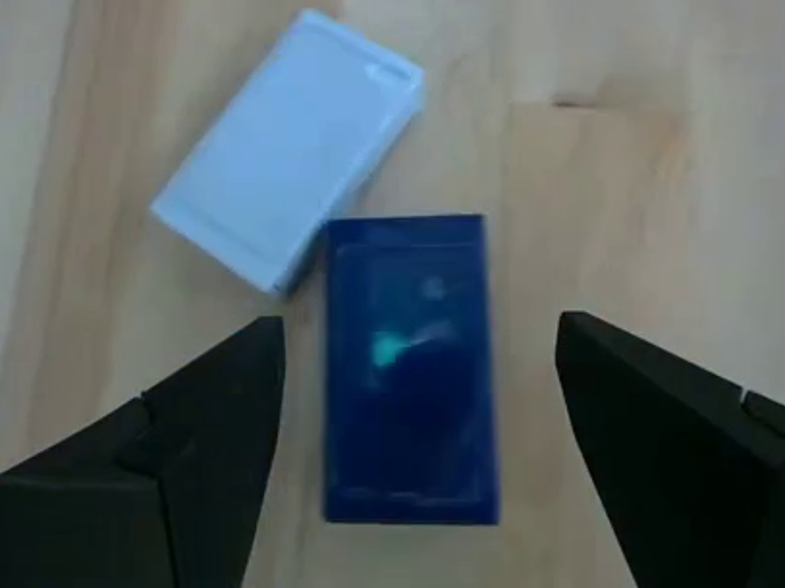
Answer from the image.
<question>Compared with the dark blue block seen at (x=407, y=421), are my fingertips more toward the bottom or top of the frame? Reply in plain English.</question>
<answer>The fingertips are closer to the top edge than the dark blue block seen at (x=407, y=421).</answer>
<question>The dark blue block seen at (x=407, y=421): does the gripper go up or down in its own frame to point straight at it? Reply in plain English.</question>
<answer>For pointing at the dark blue block seen at (x=407, y=421), the required vertical shift in gripper coordinates is down.</answer>
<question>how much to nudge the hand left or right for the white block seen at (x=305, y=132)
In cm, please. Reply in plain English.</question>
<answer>Lining my fingers up with the white block seen at (x=305, y=132) takes a sideways move of 2.7 cm left.</answer>
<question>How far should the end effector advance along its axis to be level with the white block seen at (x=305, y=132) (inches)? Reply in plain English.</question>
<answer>Along the gripper's pointing direction, the white block seen at (x=305, y=132) lies ahead of the fingertips by 1.8 in.</answer>
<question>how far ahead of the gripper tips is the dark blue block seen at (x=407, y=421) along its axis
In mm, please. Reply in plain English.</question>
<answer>Projected onto the approach axis, the distance from the fingertips to the dark blue block seen at (x=407, y=421) comes to 8 mm.</answer>
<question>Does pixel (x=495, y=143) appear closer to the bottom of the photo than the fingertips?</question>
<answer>No.</answer>
